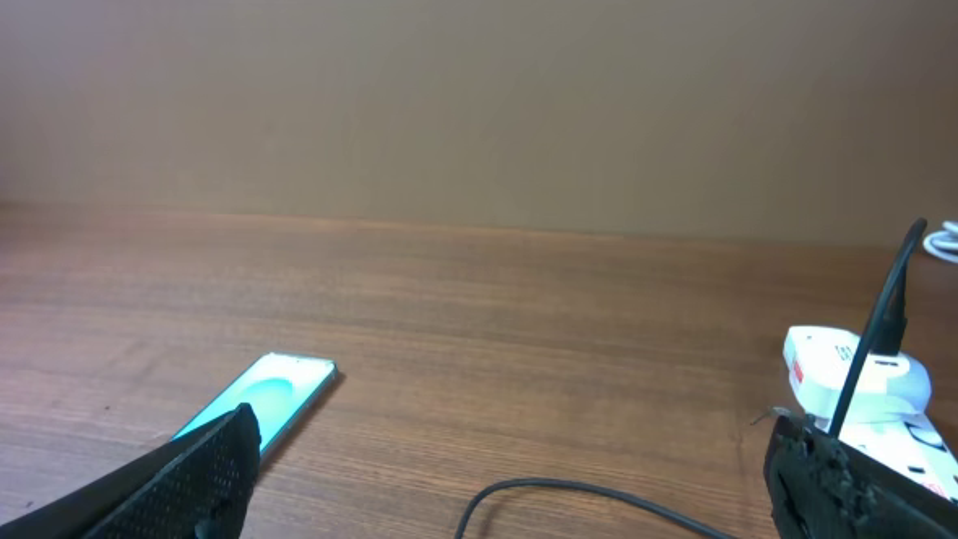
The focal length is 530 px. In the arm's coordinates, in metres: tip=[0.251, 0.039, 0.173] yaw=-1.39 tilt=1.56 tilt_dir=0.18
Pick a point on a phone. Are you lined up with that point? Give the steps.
Phone: pixel (280, 385)
Where the gripper would land if it went straight down: below the image
Offset right in the image ≈ -0.176 m
Offset up in the image ≈ 0.231 m
Image right, in the arm's axes = (cos(yaw), sin(yaw)) = (cos(-1.39), sin(-1.39)) = (0.180, -0.984)
Image up, in the arm's axes = (-sin(yaw), cos(yaw)) = (0.984, 0.180)
Move = offset right * image right + offset up * image up = -0.176 * (0.180, -0.984) + 0.231 * (0.984, 0.180) = (0.196, 0.215) m
Target = tip + move = (0.251, 0.039) + (0.196, 0.215) = (0.447, 0.254) m
Distance to move = sqrt(0.196^2 + 0.215^2) = 0.291 m
Lined up (within 0.02 m)? 0.291 >= 0.02, so no
